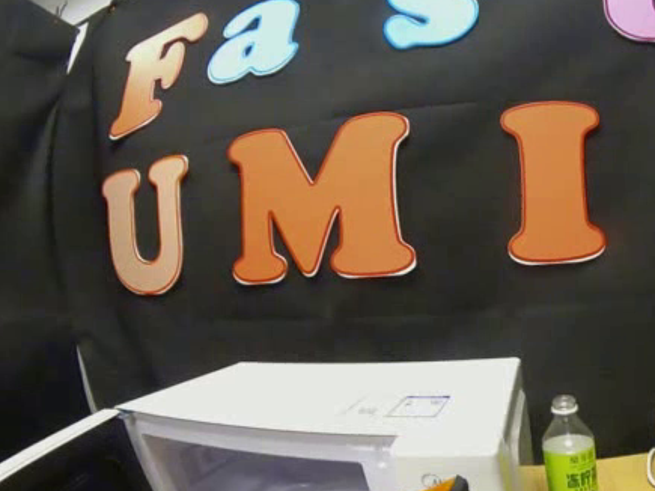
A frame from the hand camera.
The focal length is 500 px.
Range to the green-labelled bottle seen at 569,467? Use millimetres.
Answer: 401 mm
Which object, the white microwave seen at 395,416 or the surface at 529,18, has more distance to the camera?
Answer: The surface at 529,18
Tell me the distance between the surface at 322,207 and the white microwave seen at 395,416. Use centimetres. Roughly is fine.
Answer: 53 cm
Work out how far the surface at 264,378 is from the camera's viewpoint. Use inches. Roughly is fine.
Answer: 22 in
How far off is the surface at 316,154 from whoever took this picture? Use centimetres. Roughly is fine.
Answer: 85 cm
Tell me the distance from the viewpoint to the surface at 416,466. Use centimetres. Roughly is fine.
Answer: 29 cm
